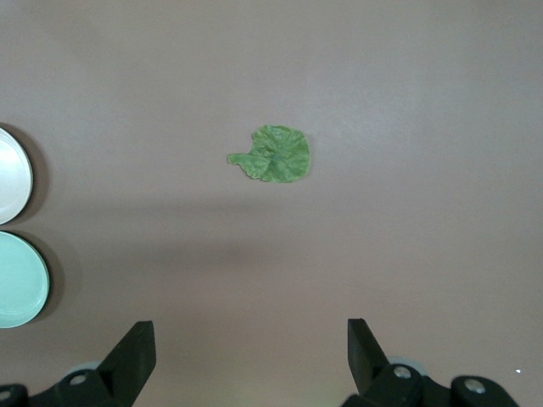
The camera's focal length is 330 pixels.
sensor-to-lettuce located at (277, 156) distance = 59.2 cm.
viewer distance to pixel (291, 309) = 63.5 cm.
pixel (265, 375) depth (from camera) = 65.9 cm.
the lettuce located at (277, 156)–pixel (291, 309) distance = 29.5 cm.
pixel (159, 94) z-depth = 58.7 cm.
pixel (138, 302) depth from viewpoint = 64.8 cm.
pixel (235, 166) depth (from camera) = 60.0 cm.
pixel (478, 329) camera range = 62.4 cm.
